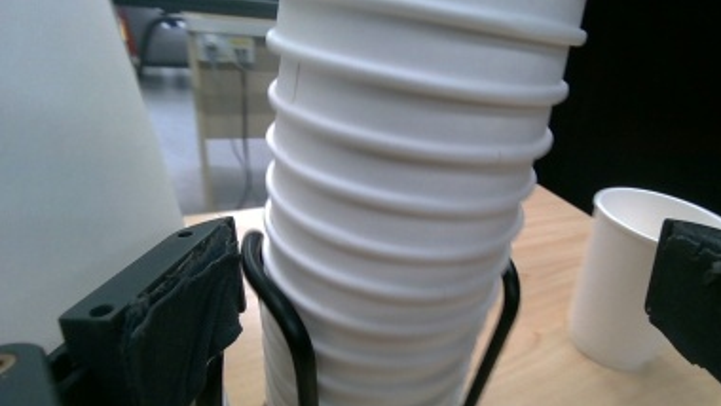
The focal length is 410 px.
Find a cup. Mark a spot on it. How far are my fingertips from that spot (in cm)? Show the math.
Where the fingertips would meet: pixel (439, 249), depth ≈ 11.2 cm
Cup: pixel (615, 336), depth ≈ 28.0 cm
Forward = object depth - fingertip depth = 28.0 - 11.2 = 16.8 cm
Right of the fingertips ≈ 13.7 cm
Down from the fingertips ≈ 7.0 cm
Total distance = √(forward² + right² + down²) = √(16.8² + 13.7² + 7.0²) = 22.8 cm
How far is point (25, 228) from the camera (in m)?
0.07
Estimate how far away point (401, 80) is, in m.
0.09
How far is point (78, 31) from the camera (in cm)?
7.4
